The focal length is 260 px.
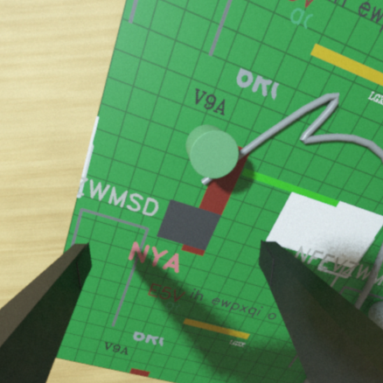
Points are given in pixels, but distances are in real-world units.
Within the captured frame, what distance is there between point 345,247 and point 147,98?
177mm

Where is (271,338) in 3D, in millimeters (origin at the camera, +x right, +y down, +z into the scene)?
(67, 125, 227)

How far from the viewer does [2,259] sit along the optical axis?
0.177 metres

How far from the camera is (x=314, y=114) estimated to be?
164mm

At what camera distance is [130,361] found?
0.728 ft

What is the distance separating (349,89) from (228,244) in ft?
0.405

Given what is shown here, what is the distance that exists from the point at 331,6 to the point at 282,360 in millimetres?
267

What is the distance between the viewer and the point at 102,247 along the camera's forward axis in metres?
0.181

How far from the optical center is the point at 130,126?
154mm

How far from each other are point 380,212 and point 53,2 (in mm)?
243

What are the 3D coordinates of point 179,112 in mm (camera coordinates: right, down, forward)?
(-8, -47, 155)

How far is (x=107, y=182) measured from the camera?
0.540 ft

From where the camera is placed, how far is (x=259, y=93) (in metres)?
0.156

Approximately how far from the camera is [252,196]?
0.179m
